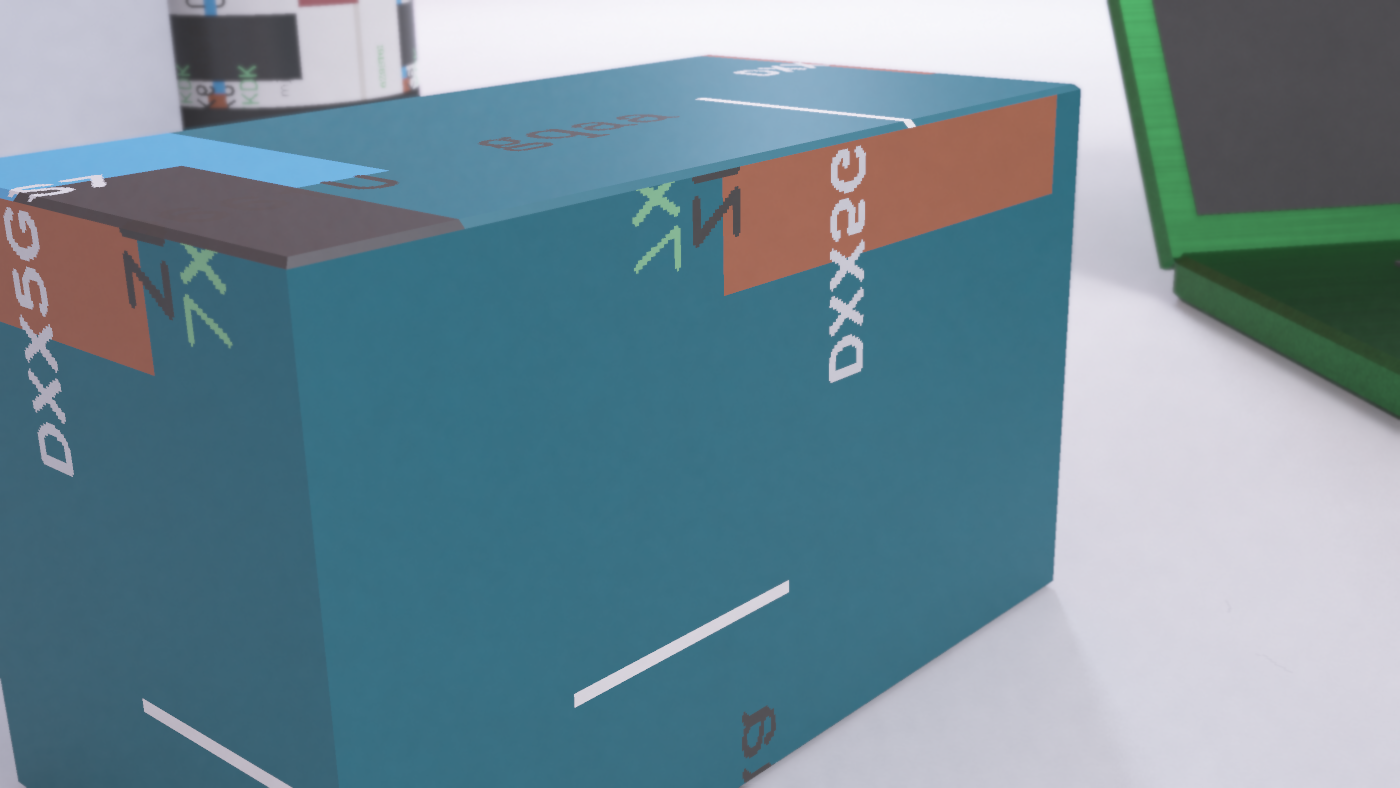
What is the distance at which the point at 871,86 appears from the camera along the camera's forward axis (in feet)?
0.74

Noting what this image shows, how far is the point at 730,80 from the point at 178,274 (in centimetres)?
11.1

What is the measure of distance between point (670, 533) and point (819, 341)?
0.102 feet

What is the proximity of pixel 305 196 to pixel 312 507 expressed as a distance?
0.115 feet

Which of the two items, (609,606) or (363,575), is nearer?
(363,575)

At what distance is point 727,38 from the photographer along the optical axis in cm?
104.8

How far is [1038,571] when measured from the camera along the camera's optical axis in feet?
0.80

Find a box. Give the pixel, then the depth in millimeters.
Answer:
(525,424), 155 millimeters

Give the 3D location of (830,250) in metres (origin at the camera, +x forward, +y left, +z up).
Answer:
(0.187, -0.015, 0.017)

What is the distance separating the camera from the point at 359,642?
144mm

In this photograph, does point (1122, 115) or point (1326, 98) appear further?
point (1122, 115)

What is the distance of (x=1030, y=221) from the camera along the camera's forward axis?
0.22 metres

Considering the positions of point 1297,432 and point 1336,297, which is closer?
point 1297,432

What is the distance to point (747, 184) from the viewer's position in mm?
173

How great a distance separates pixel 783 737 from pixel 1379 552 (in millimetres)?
118

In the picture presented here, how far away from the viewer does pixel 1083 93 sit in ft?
2.54

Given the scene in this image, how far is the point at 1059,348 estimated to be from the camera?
235 millimetres

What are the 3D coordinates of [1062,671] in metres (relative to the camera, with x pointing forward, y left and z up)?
(0.223, -0.051, -0.039)
